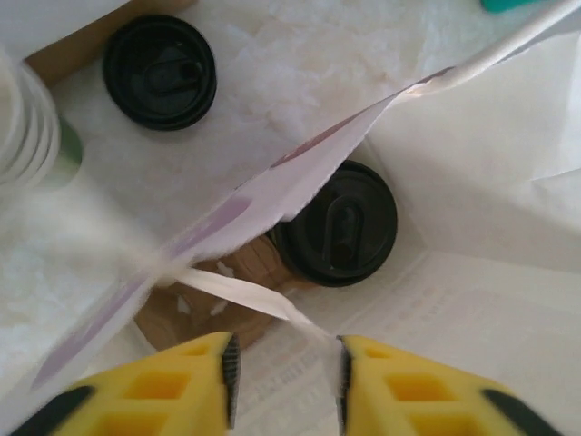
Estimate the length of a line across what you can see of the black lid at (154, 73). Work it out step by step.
Real span ≈ 8.8 cm
Edge pixels: (104, 80), (214, 66)
Span in pixels = √((214 − 104)² + (80 − 66)²) = 111 px
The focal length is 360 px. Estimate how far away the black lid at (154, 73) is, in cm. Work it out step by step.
Depth = focal length × real span ÷ span in pixels = 360 × 8.8 ÷ 111 = 28.5 cm
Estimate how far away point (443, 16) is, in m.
0.397
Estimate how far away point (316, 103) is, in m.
0.361
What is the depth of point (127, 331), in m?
0.307
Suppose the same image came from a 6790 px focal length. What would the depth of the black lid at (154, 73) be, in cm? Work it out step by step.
Depth = focal length × real span ÷ span in pixels = 6790 × 8.8 ÷ 111 = 538.3 cm
